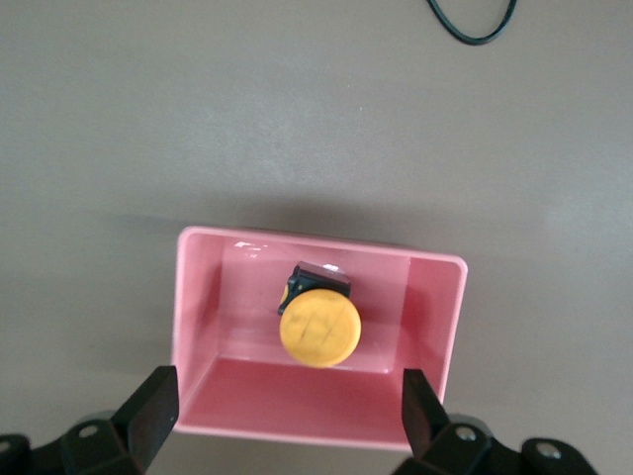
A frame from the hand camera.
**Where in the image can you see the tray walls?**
column 296, row 414

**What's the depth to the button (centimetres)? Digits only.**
18.2

